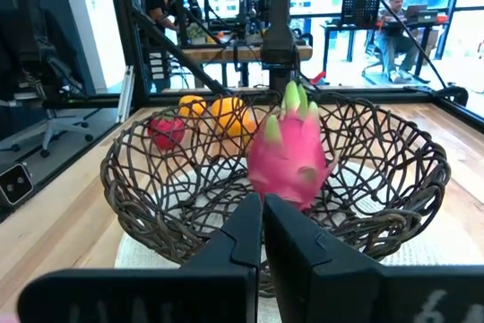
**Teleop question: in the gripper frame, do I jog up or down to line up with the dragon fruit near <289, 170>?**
down

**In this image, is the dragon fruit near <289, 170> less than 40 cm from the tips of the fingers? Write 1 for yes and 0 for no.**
1

